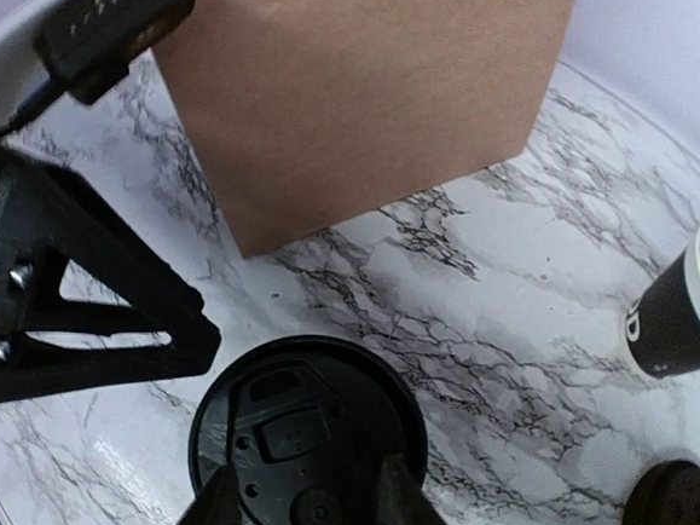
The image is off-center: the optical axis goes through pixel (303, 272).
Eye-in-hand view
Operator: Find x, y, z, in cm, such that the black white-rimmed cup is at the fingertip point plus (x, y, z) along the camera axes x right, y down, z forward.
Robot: (22.4, -1.7, 10.1)
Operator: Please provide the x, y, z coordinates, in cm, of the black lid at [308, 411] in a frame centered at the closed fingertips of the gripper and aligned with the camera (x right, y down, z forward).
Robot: (0.1, -0.6, 4.0)
